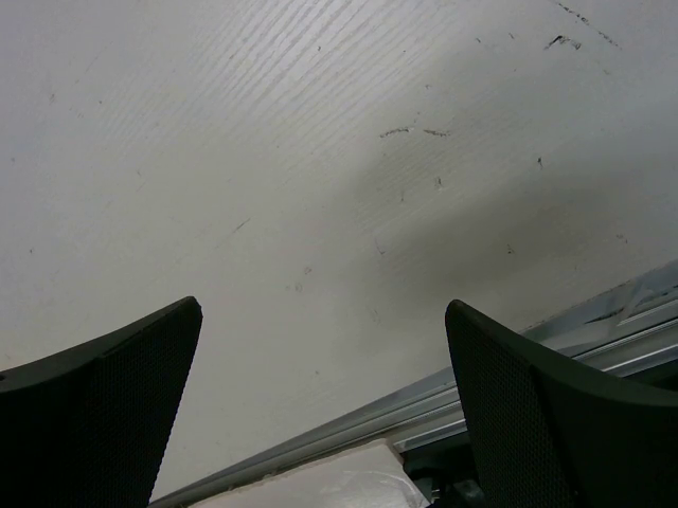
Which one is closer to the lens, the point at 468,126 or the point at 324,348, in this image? point at 468,126
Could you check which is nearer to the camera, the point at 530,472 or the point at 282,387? point at 530,472
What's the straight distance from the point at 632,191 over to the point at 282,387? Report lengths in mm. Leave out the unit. 255
